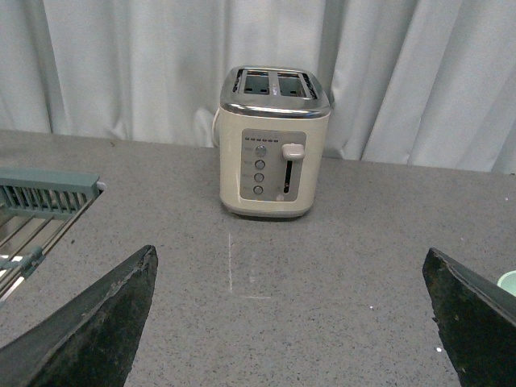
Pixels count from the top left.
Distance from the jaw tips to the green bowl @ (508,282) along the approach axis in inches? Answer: ~7.3 inches
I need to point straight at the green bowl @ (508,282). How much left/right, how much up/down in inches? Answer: 10.8 inches right, then 7.7 inches down
